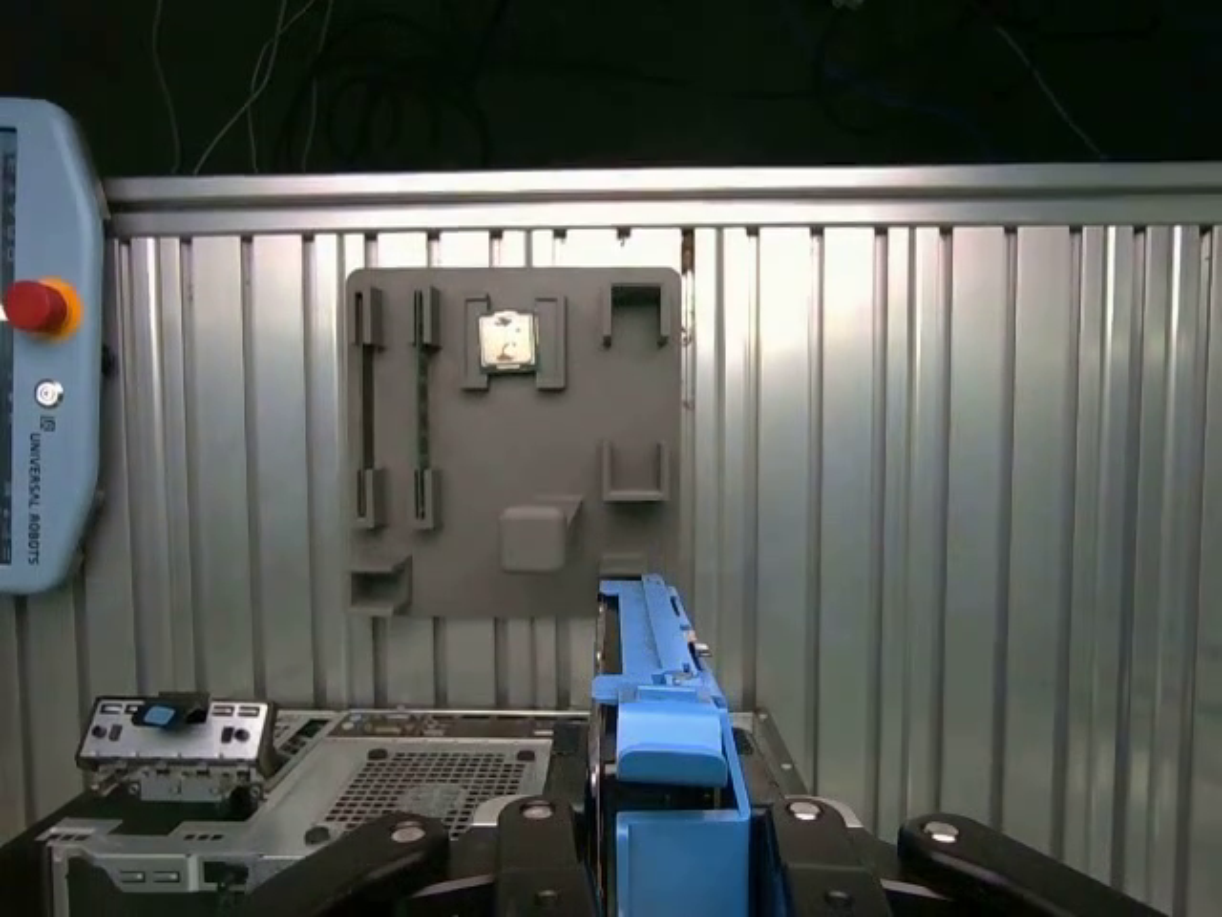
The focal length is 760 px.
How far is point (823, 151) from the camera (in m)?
1.276
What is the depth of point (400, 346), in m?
0.464
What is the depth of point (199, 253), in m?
0.475
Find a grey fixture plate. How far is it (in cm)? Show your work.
Position in the image: (512, 440)
Endpoints: (515, 267), (517, 617)
Apparent size = √((517 − 515)² + (617 − 267)²) = 350 px
True size ≈ 21.7 cm
Distance from the camera = focal length × true size ÷ apparent size = 760 × 21.7 ÷ 350 = 47.1 cm
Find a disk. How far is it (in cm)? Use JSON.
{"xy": [653, 698], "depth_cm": 13.5}
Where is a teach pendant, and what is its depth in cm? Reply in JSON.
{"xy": [39, 344], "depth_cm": 44.5}
